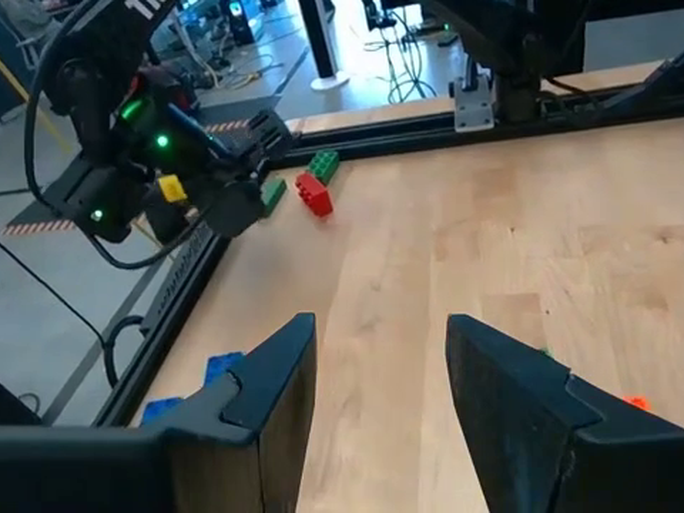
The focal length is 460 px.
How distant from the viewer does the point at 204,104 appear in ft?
12.229

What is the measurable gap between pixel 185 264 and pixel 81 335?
162.2cm

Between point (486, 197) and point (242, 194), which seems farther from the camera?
point (486, 197)

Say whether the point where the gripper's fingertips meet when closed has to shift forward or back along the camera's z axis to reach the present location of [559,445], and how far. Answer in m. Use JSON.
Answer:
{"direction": "back", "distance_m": 0.049}

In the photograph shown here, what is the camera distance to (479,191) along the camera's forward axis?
1.750 feet

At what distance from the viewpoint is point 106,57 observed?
350mm

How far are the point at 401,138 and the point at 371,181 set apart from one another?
0.275 feet

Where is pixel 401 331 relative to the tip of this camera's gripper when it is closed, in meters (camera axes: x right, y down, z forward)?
(0.042, 0.045, 0.296)

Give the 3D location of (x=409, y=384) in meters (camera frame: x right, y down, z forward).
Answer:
(0.053, 0.100, 0.362)

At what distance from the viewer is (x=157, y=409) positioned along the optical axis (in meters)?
0.376

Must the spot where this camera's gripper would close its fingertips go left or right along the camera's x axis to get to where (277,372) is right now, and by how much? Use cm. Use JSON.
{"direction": "left", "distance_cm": 2.0}

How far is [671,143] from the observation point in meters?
0.514

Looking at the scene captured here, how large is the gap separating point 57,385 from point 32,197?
2034 mm

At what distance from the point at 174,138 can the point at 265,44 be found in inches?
190.64

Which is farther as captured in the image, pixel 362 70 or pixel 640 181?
pixel 362 70

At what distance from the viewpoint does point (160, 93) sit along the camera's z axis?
1.262ft

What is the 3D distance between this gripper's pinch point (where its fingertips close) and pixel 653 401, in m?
0.289

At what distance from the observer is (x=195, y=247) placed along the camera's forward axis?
1.914ft

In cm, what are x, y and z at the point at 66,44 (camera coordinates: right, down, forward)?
(-20.1, -15.4, 33.4)

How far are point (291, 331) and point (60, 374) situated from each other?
2.002 m

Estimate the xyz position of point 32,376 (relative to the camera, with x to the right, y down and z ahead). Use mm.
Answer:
(-1201, 466, 1764)

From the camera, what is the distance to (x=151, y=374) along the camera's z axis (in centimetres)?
43.0

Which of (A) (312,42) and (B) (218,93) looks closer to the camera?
(A) (312,42)

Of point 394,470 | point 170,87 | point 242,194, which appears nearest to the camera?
point 394,470

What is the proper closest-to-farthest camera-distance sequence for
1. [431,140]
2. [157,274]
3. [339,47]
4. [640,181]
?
[640,181]
[431,140]
[157,274]
[339,47]

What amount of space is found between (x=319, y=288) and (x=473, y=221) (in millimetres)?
180

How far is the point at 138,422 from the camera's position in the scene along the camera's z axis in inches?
15.51
